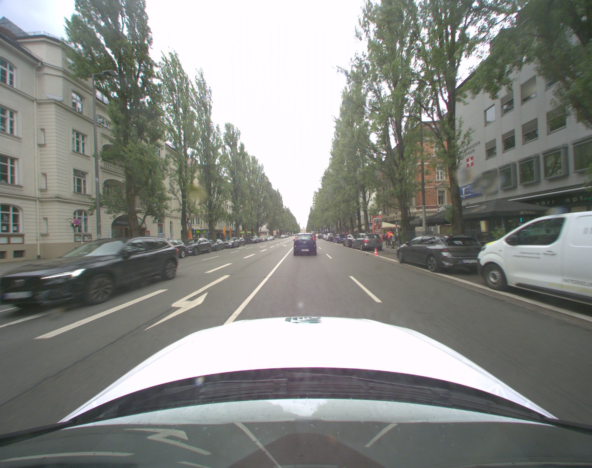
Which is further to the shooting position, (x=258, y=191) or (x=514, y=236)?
(x=258, y=191)

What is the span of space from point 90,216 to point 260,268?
79.2 feet

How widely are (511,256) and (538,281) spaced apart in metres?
0.77

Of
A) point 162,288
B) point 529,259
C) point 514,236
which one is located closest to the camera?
point 529,259

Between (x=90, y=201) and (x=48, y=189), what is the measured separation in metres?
3.29

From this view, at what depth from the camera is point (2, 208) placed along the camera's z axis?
57.6 feet

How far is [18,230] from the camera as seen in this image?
61.2ft

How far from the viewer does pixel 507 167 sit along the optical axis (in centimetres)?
1829

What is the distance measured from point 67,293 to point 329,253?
46.8ft

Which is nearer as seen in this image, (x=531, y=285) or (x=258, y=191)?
(x=531, y=285)

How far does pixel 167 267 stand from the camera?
26.8 ft

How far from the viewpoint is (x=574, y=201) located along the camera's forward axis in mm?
13993

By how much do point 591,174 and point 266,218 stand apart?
7218 centimetres

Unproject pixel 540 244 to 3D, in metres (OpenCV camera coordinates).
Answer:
(4.98, 0.24, 4.59)

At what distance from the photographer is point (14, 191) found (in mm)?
18082

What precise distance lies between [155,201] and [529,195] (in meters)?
30.0

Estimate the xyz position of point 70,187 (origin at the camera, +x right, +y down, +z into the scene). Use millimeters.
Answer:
(-21955, -4275, 21173)

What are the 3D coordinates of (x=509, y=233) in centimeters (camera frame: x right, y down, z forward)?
(508, 1, 537)

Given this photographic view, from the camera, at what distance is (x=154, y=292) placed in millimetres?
6200

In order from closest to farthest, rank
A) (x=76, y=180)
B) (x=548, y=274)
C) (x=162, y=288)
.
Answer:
(x=548, y=274), (x=162, y=288), (x=76, y=180)

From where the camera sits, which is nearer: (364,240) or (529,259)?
(529,259)

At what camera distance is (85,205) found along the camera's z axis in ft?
73.9

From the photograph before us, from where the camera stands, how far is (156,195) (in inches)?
840
